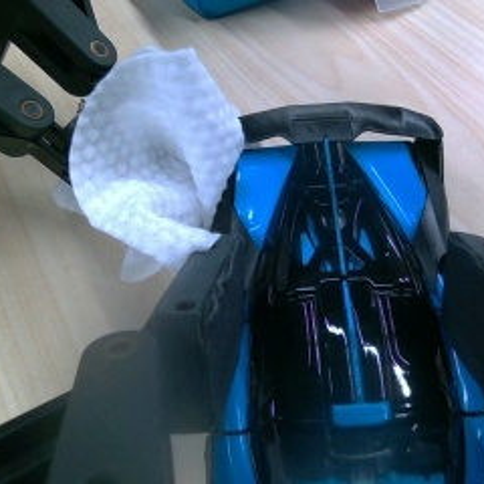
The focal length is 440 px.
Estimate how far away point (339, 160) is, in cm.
10.9
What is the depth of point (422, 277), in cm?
9.0
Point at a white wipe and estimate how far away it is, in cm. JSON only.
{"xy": [160, 138], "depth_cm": 11.7}
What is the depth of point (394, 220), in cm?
9.8
